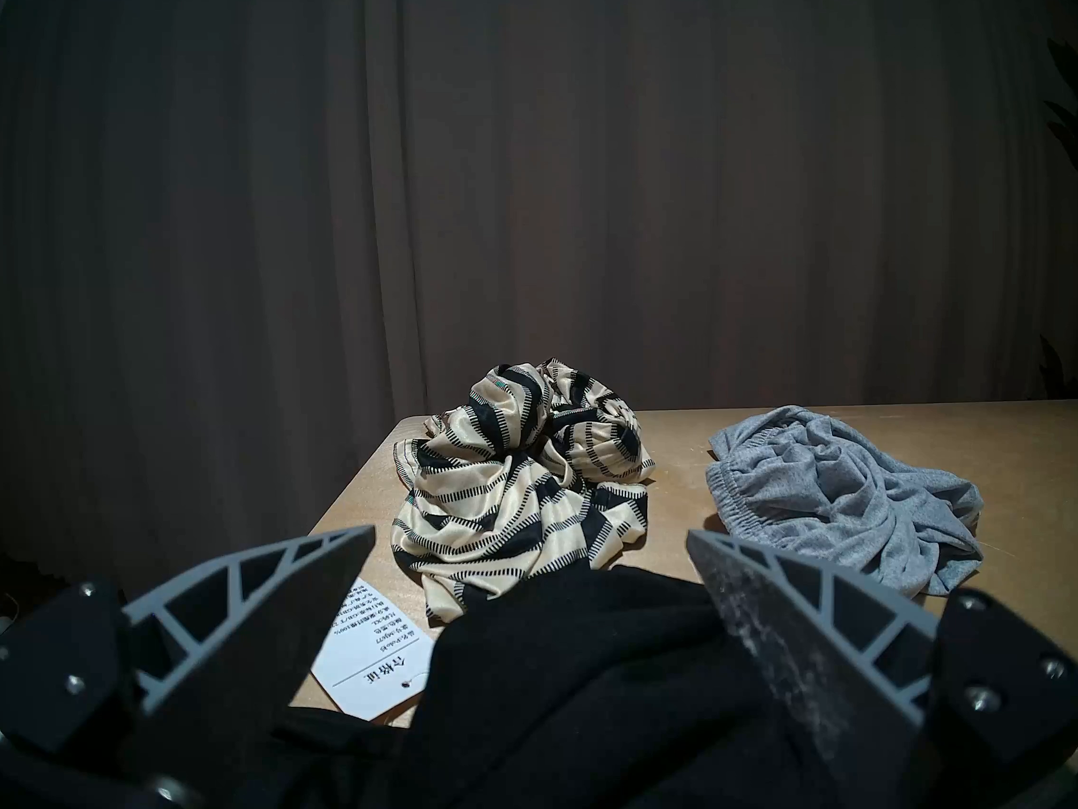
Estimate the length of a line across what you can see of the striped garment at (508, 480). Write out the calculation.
Real size: about 17.6 cm
Edges: (393, 523), (640, 433)
Size in the image = sqrt((640 - 393)^2 + (523 - 433)^2) = 263 px
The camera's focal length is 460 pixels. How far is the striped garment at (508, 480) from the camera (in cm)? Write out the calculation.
Distance = focal length * real size / size in the image = 460 * 17.6 / 263 = 30.8 cm
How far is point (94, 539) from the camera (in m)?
1.213
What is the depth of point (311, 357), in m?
1.046
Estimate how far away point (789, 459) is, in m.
0.252
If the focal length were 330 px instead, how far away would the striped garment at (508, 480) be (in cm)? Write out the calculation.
Distance = focal length * real size / size in the image = 330 * 17.6 / 263 = 22.1 cm
